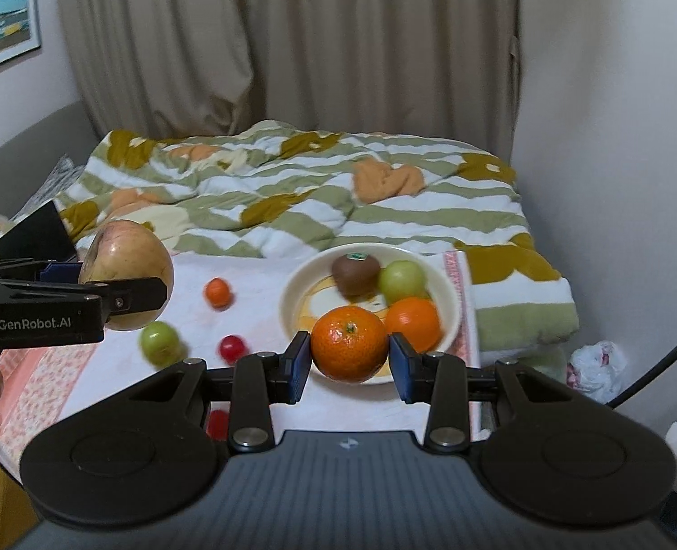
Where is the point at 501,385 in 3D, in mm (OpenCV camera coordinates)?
(43, 30, 79)

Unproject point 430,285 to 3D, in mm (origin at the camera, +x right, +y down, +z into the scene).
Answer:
(110, 12, 393)

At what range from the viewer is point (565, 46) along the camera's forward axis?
62.5 centimetres

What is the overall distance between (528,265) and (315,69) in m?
1.206

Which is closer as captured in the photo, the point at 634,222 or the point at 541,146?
the point at 634,222

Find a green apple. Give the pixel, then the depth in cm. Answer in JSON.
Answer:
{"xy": [160, 343], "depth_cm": 32.1}

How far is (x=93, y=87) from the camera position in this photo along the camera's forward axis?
120.0 centimetres

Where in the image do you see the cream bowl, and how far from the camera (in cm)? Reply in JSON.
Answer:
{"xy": [451, 294], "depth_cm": 36.1}

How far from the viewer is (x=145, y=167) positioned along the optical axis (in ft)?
3.398

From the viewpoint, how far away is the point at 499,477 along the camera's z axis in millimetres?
44

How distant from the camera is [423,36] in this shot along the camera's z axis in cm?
106.1

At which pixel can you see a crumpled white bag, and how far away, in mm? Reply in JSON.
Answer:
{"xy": [598, 366], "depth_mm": 549}

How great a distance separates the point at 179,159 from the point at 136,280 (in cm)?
113.3

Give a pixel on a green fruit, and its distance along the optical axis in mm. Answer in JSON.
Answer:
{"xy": [404, 281], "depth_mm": 361}

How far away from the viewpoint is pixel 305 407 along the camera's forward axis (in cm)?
30.9

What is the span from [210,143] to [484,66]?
1194 mm

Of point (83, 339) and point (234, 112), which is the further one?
point (234, 112)

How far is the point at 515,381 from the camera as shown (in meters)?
0.078

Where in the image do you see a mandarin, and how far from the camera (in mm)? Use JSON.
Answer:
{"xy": [350, 345], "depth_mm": 125}

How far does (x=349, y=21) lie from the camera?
3.505ft

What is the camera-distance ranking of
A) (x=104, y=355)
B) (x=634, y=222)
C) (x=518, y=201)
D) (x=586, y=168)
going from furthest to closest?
(x=518, y=201)
(x=586, y=168)
(x=634, y=222)
(x=104, y=355)

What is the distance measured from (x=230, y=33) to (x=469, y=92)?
1.029 metres

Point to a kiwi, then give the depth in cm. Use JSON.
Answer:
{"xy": [355, 274], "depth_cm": 38.7}
